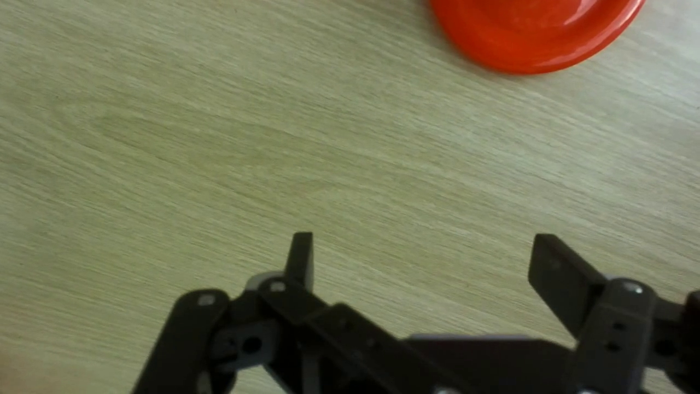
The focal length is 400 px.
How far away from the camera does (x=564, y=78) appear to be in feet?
0.865

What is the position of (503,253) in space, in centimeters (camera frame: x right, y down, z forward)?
(11.1, 4.0, 29.3)

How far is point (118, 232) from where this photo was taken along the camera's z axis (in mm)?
291

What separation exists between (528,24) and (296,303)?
0.232 metres

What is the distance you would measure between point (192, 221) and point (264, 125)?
0.088m

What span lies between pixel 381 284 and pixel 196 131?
0.560 feet

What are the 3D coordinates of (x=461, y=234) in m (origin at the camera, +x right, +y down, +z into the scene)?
(0.080, 0.025, 0.290)

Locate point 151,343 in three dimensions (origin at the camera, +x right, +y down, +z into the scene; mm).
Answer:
(-155, 112, 313)

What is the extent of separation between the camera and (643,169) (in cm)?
27.8

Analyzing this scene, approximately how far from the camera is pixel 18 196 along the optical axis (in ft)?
0.932

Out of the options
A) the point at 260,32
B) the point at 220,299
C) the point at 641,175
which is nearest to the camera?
the point at 220,299

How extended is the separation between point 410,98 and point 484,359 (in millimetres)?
205

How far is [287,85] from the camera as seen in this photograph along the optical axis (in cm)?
26.5

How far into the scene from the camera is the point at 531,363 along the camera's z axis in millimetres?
89

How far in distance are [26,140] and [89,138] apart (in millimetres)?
44

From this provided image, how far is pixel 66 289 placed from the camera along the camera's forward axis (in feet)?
0.990

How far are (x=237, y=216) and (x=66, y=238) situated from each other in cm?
12.7

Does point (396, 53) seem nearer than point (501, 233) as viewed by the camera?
Yes

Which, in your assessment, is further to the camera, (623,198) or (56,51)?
(623,198)

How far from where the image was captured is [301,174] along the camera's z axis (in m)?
0.280

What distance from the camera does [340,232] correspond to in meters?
0.290

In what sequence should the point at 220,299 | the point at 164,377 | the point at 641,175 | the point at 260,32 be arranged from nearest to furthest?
the point at 164,377
the point at 220,299
the point at 260,32
the point at 641,175
